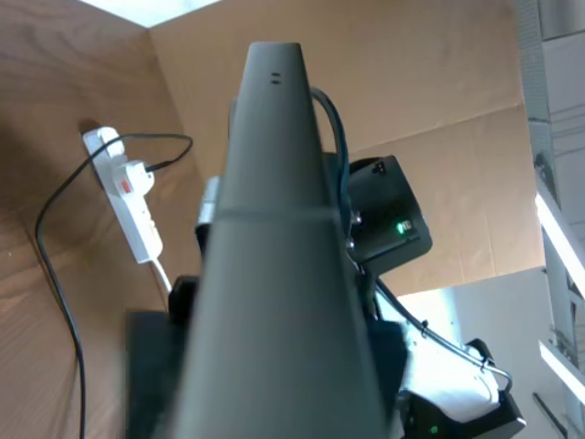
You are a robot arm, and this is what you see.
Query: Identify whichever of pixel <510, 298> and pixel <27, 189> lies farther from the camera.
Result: pixel <510, 298>
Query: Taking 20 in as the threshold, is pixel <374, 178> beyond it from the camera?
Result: no
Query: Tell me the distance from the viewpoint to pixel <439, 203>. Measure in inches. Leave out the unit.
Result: 39
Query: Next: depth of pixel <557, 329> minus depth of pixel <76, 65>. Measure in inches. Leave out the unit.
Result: 119
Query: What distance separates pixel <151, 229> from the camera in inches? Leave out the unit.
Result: 24
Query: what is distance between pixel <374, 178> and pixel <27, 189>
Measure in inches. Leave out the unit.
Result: 15
